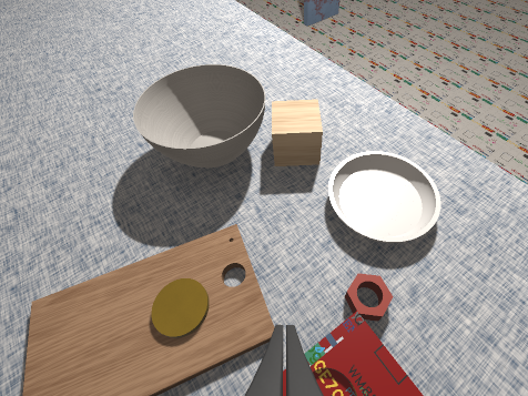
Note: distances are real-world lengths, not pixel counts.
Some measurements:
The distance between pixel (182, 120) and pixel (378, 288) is 29 cm.
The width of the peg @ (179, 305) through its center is 4 cm.
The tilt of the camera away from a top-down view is 34 degrees.
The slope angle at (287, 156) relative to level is 90 degrees.
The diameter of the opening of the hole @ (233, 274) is 2 cm.
